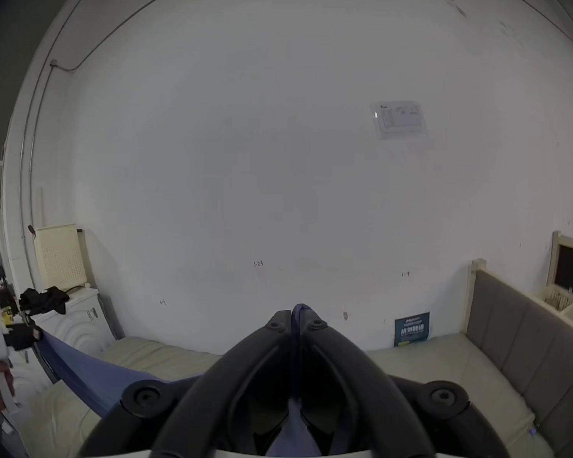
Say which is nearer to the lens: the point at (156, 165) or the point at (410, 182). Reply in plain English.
The point at (410, 182), I think.
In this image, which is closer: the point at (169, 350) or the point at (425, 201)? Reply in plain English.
Looks like the point at (425, 201).
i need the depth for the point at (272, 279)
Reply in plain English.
It's 87.7 cm away.
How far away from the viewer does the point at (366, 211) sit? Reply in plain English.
77.2 cm.
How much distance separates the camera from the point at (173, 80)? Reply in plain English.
Around 83.8 cm.
